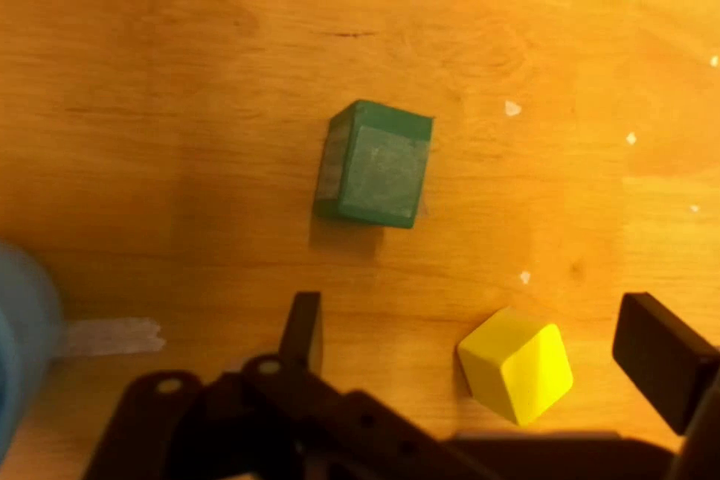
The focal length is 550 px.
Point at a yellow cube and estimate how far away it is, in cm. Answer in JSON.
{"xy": [519, 365], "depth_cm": 21.8}
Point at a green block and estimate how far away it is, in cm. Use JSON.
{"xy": [384, 168], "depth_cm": 19.1}
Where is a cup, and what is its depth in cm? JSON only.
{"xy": [30, 297], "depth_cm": 16.9}
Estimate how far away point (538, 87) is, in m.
0.247
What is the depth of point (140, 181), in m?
0.204
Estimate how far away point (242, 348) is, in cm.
22.0
